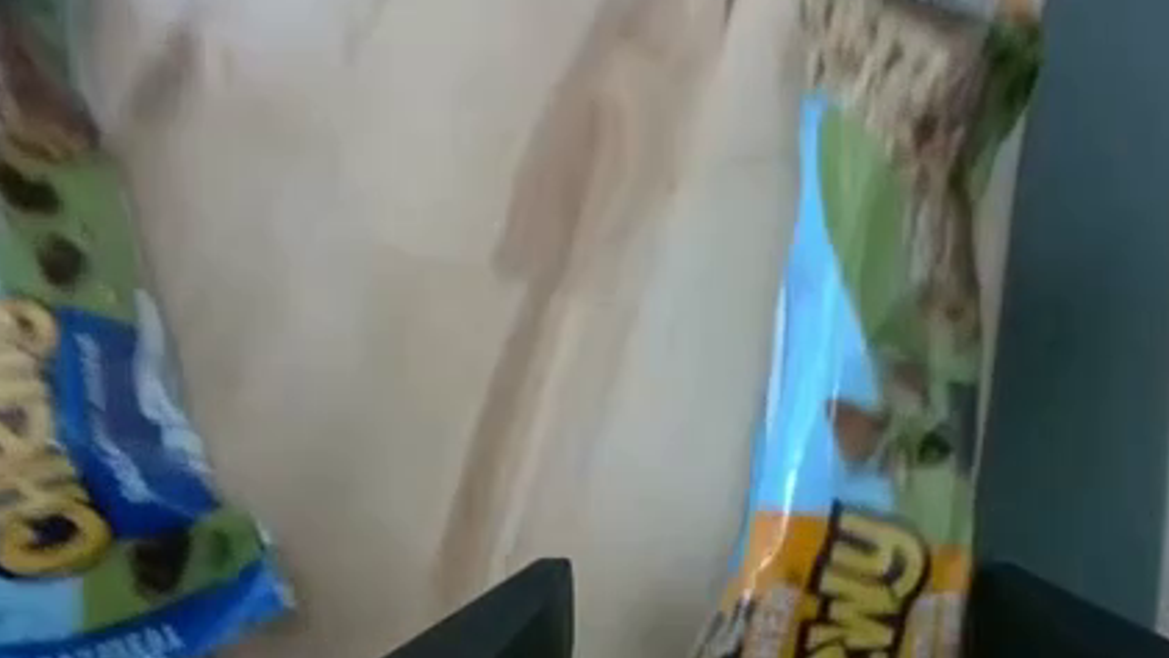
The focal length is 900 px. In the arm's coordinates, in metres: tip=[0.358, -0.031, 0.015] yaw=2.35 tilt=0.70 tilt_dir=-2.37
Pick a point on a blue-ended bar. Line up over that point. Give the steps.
Blue-ended bar: at (34, 462)
Going straight down, the gripper lands at: (774, 597)
Gap right in the picture ≈ -0.084 m
Gap up in the picture ≈ 0.013 m
Picture right, in the arm's axes = (cos(yaw), sin(yaw)) = (cos(2.35), sin(2.35)) = (-0.703, 0.711)
Picture up, in the arm's axes = (-sin(yaw), cos(yaw)) = (-0.711, -0.703)
Move = gap right * picture right + gap up * picture up = -0.084 * (-0.703, 0.711) + 0.013 * (-0.711, -0.703) = (0.050, -0.069) m
Target = tip + move = (0.358, -0.031) + (0.050, -0.069) = (0.408, -0.100) m
Distance to move = sqrt(0.050^2 + (-0.069)^2) = 0.085 m
Lined up already (within 0.02 m)? 0.085 >= 0.02, so no
